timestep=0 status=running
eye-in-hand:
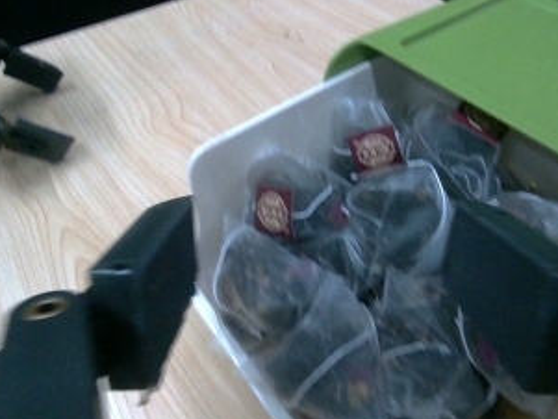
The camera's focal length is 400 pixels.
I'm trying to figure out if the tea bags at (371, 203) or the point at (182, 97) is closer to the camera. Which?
The tea bags at (371, 203)
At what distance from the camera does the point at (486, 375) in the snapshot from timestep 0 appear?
116 millimeters
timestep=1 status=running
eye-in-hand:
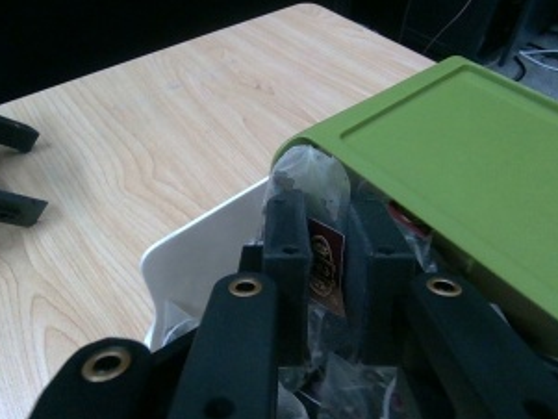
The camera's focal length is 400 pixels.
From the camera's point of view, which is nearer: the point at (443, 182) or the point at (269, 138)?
The point at (443, 182)
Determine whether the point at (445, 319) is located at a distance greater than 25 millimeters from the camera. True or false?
True
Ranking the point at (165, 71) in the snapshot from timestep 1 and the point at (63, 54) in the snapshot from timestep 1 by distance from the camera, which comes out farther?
The point at (63, 54) in the snapshot from timestep 1
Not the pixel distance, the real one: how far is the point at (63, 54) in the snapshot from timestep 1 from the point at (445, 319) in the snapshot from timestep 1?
905 millimeters
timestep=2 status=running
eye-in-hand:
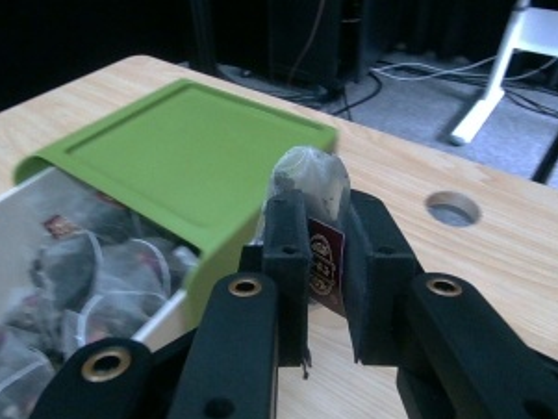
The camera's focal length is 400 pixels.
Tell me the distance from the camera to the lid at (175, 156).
234 millimeters
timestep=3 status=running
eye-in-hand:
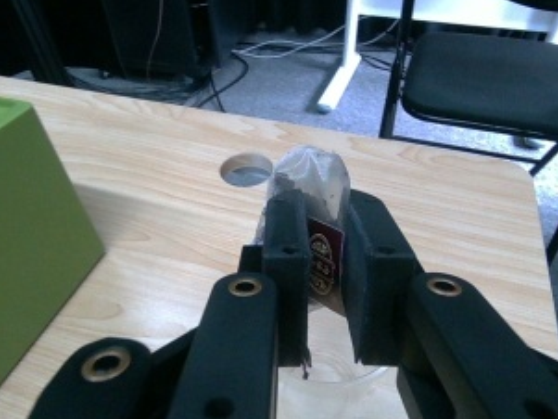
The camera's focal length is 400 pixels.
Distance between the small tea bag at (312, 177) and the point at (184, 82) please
1749 millimeters
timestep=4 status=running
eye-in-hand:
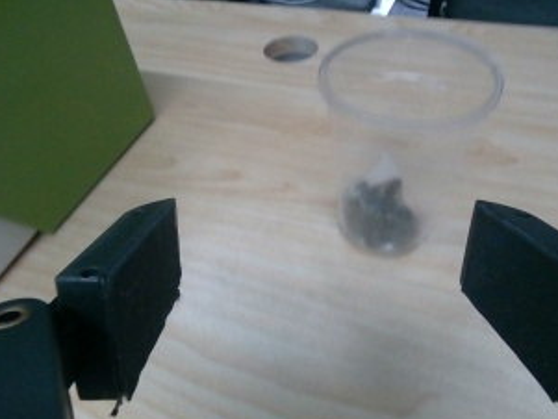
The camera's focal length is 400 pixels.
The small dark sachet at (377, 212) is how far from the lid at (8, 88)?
188 millimeters
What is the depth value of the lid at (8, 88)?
196 millimeters
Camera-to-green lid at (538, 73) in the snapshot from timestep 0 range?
160 millimeters
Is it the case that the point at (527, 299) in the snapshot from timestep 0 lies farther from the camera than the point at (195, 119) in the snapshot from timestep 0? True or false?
False
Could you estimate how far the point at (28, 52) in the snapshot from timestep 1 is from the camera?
739 millimeters
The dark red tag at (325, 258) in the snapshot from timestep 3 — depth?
95 millimeters
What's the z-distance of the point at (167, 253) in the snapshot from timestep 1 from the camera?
167 millimeters
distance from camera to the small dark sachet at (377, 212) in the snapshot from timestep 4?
187 millimeters
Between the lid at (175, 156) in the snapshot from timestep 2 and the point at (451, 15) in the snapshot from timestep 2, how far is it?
2011 millimeters
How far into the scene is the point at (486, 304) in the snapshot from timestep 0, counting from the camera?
83 millimeters
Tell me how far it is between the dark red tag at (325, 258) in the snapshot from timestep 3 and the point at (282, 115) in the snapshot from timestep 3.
1501 millimeters
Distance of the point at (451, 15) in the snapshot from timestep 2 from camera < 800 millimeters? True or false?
False
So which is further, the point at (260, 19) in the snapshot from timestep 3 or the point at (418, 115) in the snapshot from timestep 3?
The point at (260, 19) in the snapshot from timestep 3
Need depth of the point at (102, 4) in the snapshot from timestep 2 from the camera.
1153 millimeters
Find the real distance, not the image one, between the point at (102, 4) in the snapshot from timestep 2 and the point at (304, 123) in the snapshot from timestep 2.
1168 millimeters
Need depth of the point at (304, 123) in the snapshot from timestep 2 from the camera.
257 millimeters
